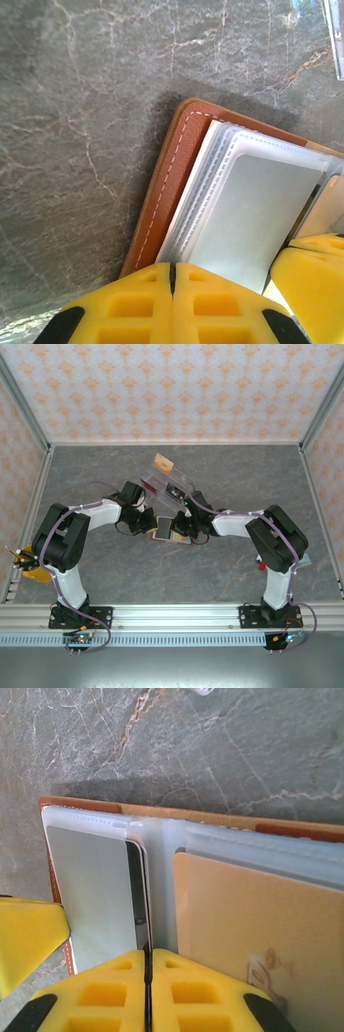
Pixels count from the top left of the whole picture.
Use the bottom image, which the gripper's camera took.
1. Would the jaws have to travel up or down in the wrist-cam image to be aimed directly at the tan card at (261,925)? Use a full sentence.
Judging by the wrist camera, the tool tip reaches alignment with the tan card at (261,925) by moving up.
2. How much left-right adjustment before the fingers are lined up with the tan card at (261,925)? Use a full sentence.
The side-to-side move that centers the gripper on the tan card at (261,925) is 2.5 centimetres to the right.
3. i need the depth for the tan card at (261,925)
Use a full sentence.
Judging by eye, the tan card at (261,925) is 6.2 centimetres from the camera.
